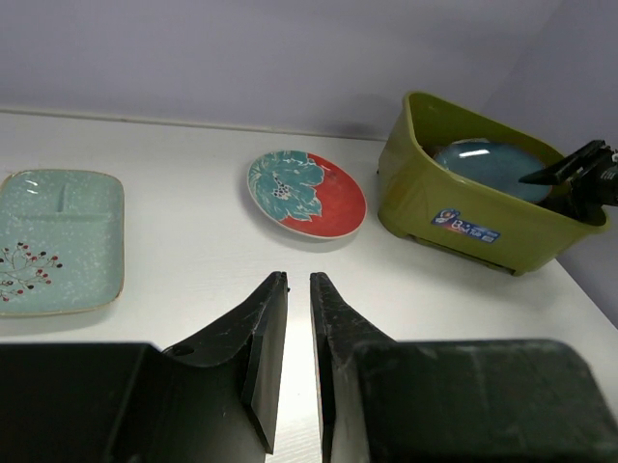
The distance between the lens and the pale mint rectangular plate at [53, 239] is 440 mm.
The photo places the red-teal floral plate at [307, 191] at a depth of 660 mm.
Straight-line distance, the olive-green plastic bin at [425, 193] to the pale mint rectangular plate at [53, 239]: 510 mm.
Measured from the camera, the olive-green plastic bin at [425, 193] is 590 mm away.
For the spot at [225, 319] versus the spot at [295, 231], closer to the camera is the spot at [225, 319].
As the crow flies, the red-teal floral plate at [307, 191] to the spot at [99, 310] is 371 mm.
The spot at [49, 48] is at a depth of 543 mm.
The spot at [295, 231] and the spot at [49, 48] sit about 446 mm from each other.
